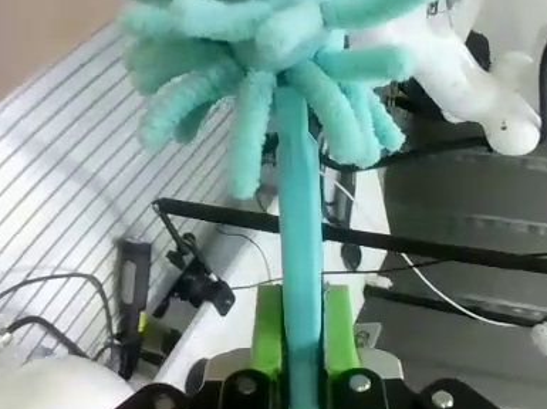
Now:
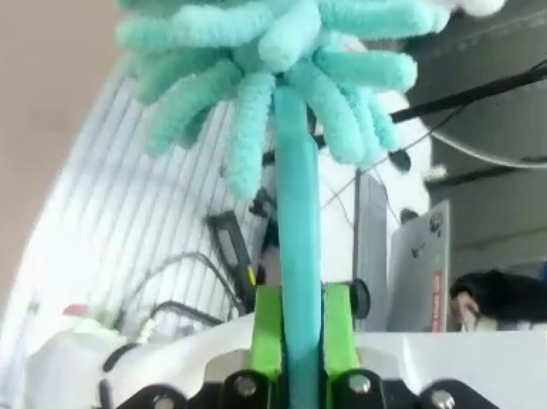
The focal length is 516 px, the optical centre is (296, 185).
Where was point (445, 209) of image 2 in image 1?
[375, 330]
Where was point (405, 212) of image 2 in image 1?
hidden
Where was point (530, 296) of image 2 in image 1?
out of view
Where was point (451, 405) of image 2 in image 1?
on the gripper
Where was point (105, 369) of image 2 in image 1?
out of view
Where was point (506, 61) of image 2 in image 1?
[493, 191]
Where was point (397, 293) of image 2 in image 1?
hidden
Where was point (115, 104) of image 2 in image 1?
[75, 77]
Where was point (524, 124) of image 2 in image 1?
hidden
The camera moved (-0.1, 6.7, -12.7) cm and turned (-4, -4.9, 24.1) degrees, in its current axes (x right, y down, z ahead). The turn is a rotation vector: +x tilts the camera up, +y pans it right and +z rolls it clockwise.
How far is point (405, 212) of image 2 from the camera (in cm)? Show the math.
Match in image 1: hidden, so can't triangulate
Depth by eye ≈ 140.3 cm
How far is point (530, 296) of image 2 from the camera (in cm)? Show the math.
Match in image 1: out of view, so can't triangulate
Depth by eye ≈ 169.7 cm
